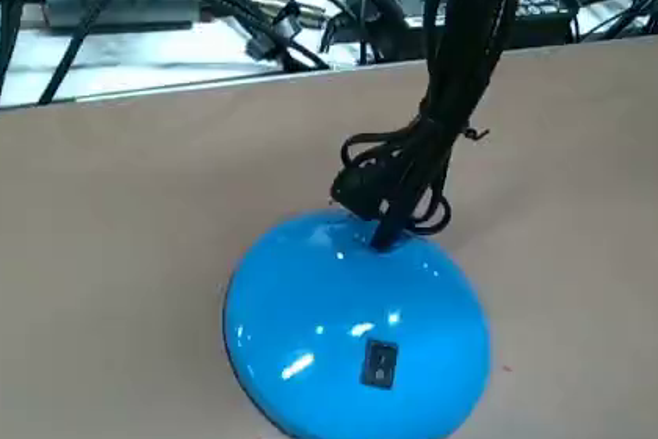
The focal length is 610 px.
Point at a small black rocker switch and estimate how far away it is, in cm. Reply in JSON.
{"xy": [379, 364], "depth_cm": 27.1}
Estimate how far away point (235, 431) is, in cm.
26.9
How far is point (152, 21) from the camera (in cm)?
39.4
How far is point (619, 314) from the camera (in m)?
0.38
